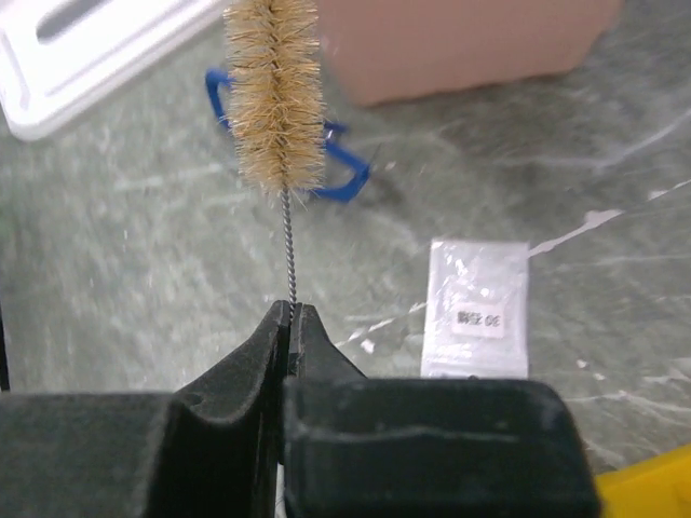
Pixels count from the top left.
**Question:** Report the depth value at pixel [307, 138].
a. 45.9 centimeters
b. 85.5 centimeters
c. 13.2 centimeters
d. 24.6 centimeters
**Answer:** c. 13.2 centimeters

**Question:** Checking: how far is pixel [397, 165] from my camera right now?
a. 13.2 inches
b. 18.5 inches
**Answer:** a. 13.2 inches

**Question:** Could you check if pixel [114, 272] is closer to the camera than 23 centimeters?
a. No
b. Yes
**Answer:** a. No

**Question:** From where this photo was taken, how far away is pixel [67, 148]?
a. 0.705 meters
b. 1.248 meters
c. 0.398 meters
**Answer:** c. 0.398 meters

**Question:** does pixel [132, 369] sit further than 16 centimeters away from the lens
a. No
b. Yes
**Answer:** b. Yes

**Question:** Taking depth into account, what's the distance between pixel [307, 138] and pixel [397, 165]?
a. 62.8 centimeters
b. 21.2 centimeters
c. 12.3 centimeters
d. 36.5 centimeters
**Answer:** b. 21.2 centimeters

